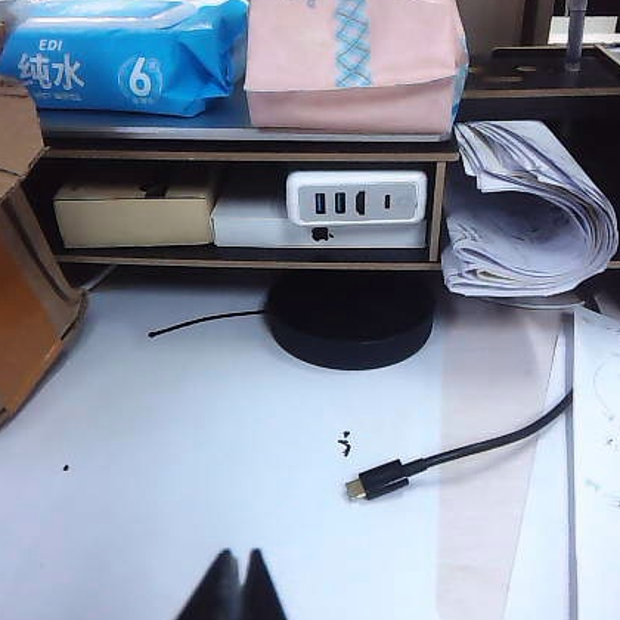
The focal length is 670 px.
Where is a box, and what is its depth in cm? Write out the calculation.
Position in the image: (157, 207)
Edges: (55, 206), (213, 206)
Size in the image = 213 - 55 = 158 px
Physical size ≈ 9.4 cm
Depth = focal length × physical size / size in the image = 670 × 9.4 / 158 = 39.9 cm
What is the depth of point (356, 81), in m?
0.34
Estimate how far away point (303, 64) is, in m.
0.34
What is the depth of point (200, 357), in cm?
38.9
